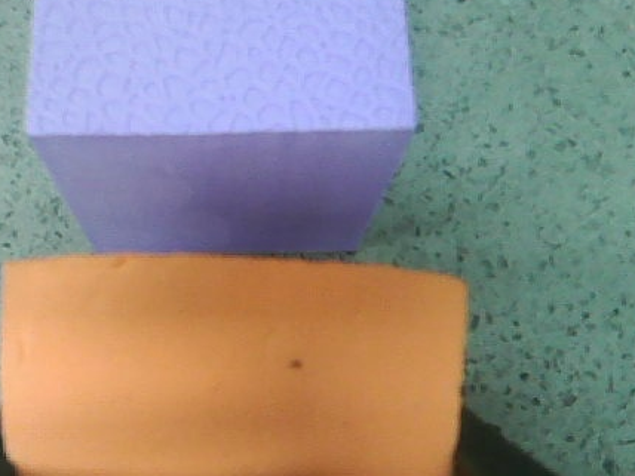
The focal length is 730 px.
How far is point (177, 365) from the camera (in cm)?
8.2
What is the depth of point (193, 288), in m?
0.08
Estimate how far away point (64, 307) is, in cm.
8.3
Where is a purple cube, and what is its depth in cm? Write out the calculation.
Position in the image: (221, 107)
Edge pixels: (28, 91), (411, 91)
Apparent size = 411 - 28 = 383 px
Physical size ≈ 5.9 cm
Depth = focal length × physical size / apparent size = 730 × 5.9 / 383 = 11.2 cm
